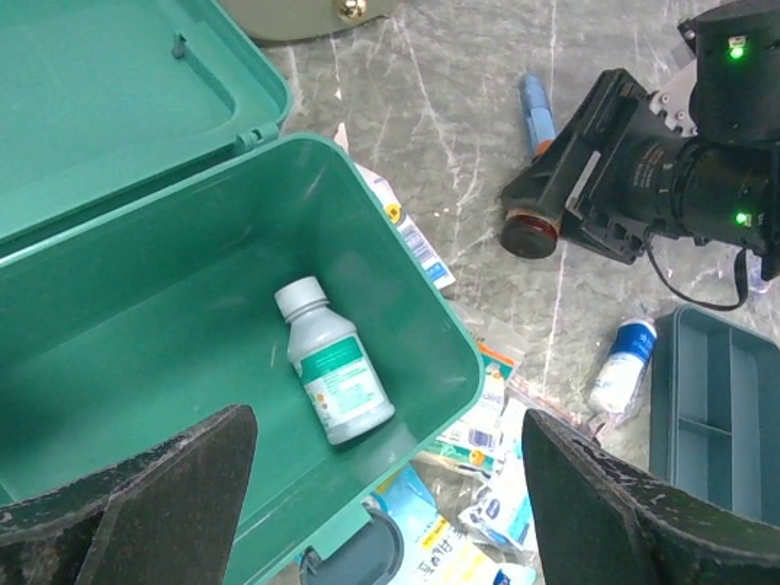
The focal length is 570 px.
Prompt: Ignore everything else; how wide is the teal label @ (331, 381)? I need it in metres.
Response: I'd put it at 0.04 meters.

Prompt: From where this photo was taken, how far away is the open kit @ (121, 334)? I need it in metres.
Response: About 0.33 meters from the camera.

